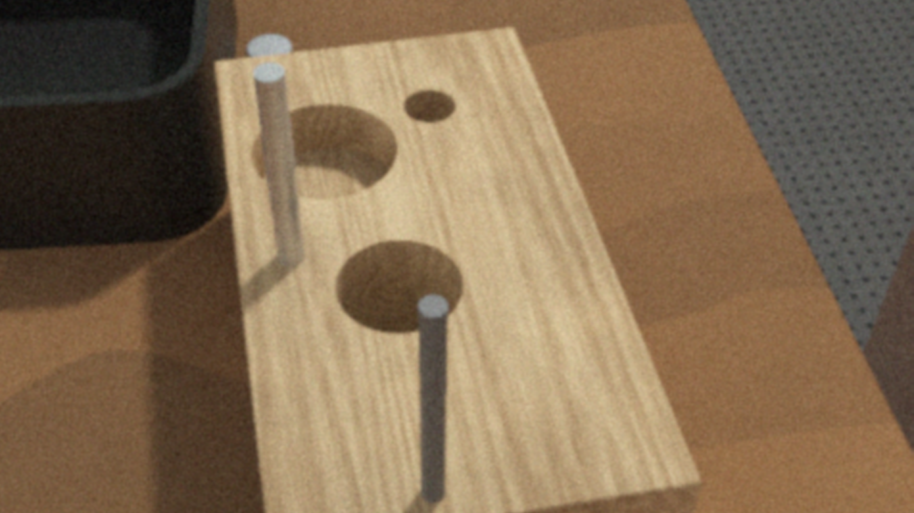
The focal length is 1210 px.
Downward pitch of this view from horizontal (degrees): 46 deg
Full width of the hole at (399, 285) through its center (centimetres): 3.8 cm
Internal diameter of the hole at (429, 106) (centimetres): 1.8 cm
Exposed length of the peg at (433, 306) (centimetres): 7.0 cm
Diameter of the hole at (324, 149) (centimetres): 4.8 cm
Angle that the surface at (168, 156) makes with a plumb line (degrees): 0 deg
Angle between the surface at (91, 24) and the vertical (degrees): 90 deg
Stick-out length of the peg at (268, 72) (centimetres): 6.9 cm
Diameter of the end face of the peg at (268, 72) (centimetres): 0.8 cm
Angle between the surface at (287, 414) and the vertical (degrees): 90 deg
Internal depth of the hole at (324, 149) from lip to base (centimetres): 2.0 cm
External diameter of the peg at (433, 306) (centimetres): 0.6 cm
